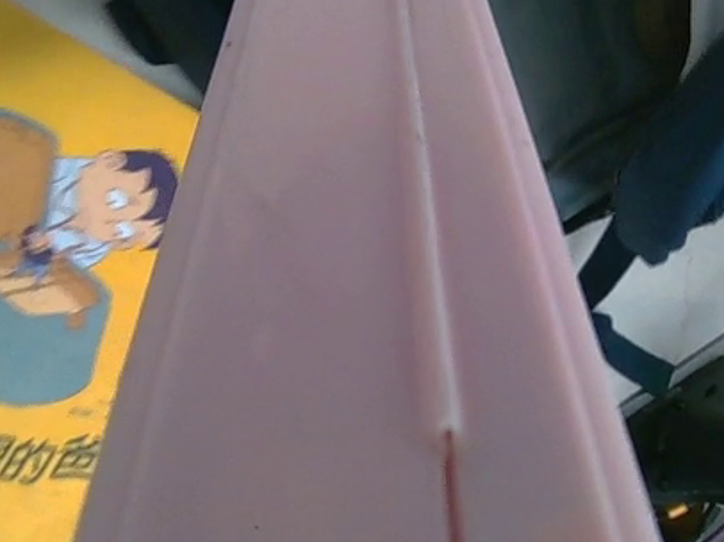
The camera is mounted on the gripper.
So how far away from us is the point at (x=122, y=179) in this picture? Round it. 26 cm
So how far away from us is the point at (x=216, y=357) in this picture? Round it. 6 cm
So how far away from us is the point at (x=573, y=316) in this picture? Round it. 7 cm
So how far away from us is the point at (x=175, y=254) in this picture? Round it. 7 cm
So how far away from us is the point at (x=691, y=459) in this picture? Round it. 46 cm
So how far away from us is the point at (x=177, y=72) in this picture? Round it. 28 cm
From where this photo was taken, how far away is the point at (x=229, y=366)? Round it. 6 cm
